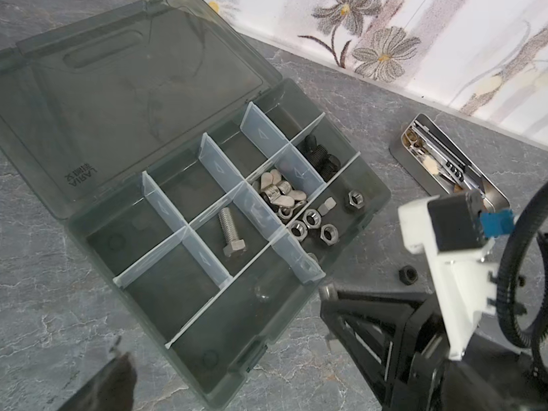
Input: how far to the bolt at x=235, y=246 from the fingertips
A) 91 mm B) 155 mm C) 451 mm D) 265 mm
Output: D)
Input: how far do the fingers have to go forward to get to the grey organizer box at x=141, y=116
A) 325 mm B) 186 mm
Output: A)
Input: From the wrist camera, does the grey organizer box show up left or right of the gripper?
A) right B) left
Output: B)
